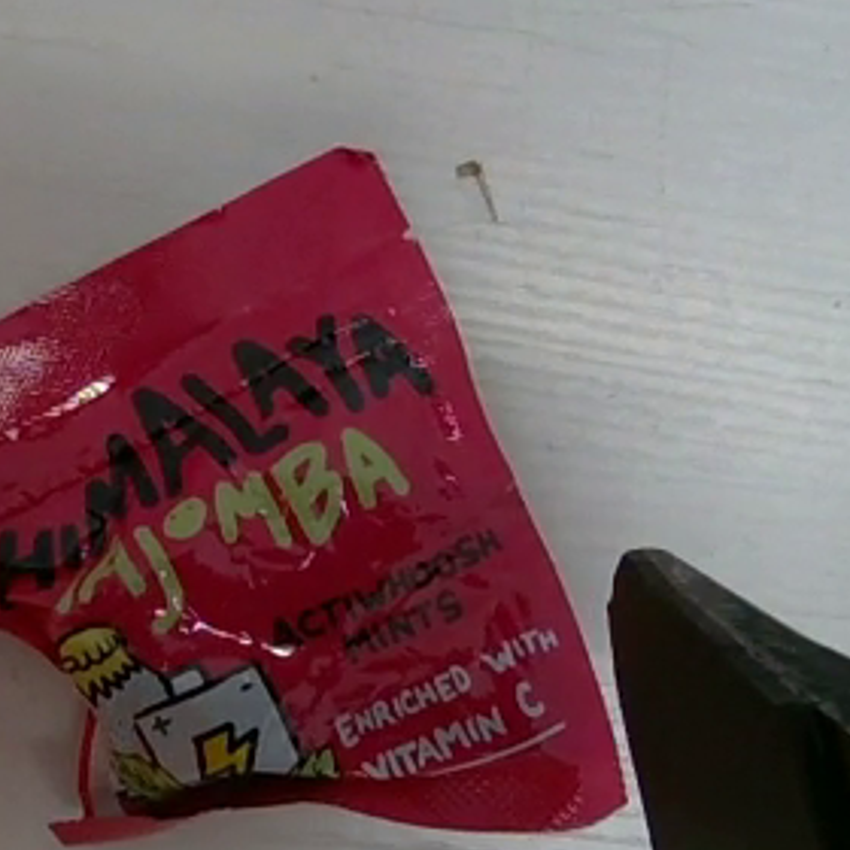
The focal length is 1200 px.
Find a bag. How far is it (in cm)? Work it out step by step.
Pixel: (214, 475)
Edges: (93, 274), (362, 812)
Apparent size = √((362 - 93)² + (812 - 274)²) = 602 px
True size ≈ 8.6 cm
Distance from the camera = focal length · true size / apparent size = 1200 · 8.6 / 602 = 17.1 cm
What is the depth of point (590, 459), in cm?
18.2
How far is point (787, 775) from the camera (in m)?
0.09
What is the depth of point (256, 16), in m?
0.17
